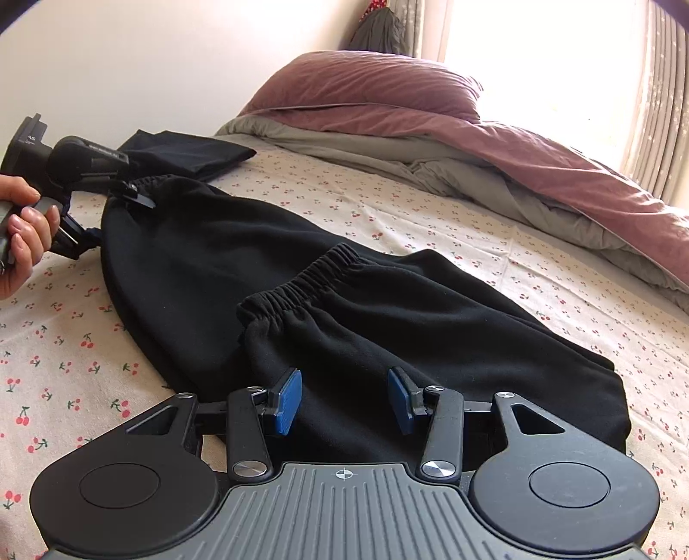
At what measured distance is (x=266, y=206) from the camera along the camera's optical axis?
0.314m

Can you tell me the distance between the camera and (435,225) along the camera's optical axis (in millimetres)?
455

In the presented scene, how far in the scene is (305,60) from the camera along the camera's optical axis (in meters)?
0.778

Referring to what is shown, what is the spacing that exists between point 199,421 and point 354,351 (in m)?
0.093

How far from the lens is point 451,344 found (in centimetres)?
18.6

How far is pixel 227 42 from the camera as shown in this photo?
3.859 feet

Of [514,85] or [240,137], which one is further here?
[514,85]

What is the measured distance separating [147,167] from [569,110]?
2.561 m

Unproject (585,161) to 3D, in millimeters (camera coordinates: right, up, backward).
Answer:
(543, 308, -528)

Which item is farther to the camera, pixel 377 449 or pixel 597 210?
pixel 597 210

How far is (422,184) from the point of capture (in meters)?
0.630

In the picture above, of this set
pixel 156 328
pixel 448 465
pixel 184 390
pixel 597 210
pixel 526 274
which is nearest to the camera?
pixel 448 465

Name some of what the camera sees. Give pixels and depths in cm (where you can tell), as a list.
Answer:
- cherry-print sheet (495,241): 44.7 cm
- folded dark garment (190,151)
- mauve duvet (495,125): 58.6 cm
- grey blanket (388,151): 66.2 cm

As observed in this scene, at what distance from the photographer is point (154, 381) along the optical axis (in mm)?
178

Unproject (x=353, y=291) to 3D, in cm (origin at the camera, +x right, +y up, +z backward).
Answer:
(0.5, 0.4, -21.7)

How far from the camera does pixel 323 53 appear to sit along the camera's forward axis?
2.601 feet

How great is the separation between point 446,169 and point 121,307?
622mm

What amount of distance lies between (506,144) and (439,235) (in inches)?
13.37
